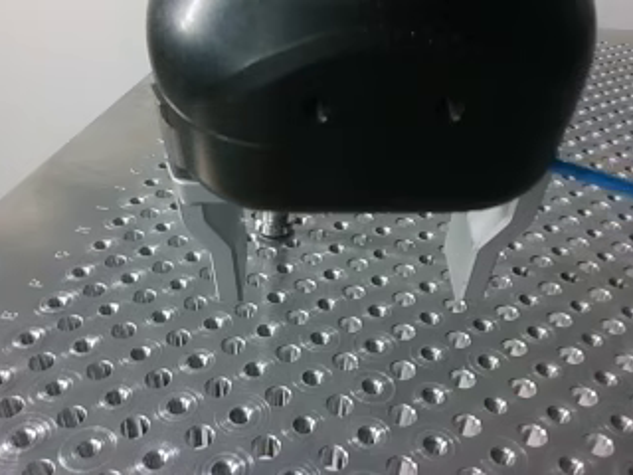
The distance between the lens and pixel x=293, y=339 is 21.6cm.
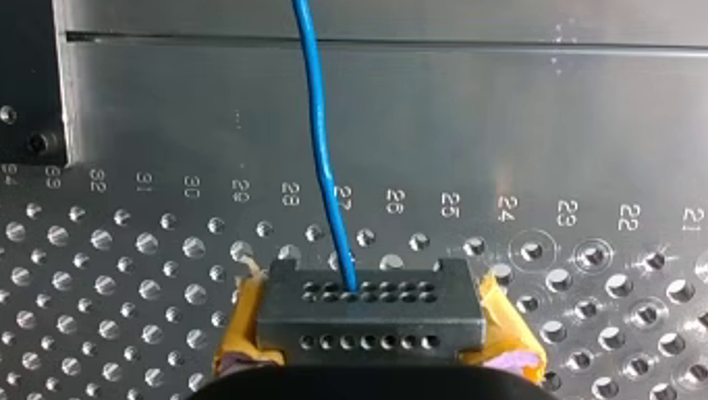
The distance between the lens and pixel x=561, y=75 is 20.7cm.
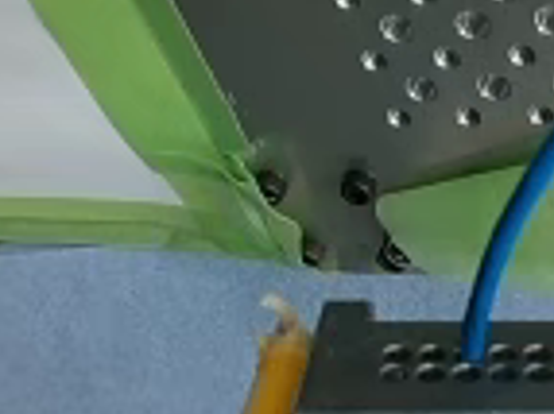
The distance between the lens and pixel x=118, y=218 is 42.0cm.
